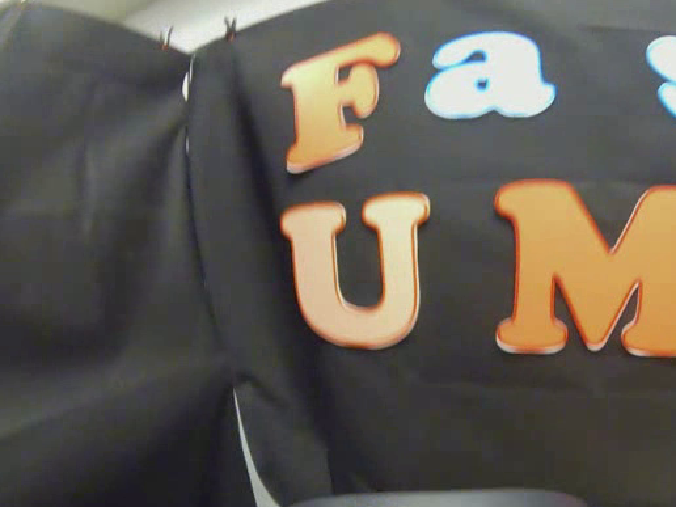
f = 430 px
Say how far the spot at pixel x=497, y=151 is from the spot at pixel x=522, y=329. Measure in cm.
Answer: 35.8 centimeters
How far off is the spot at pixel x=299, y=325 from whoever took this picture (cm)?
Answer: 95.8 centimeters
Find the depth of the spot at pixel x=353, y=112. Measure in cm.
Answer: 86.1 centimeters
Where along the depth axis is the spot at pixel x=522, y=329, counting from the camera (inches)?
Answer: 24.9 inches
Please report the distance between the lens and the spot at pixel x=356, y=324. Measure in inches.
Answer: 32.8 inches
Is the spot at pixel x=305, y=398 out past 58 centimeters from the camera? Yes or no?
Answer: yes
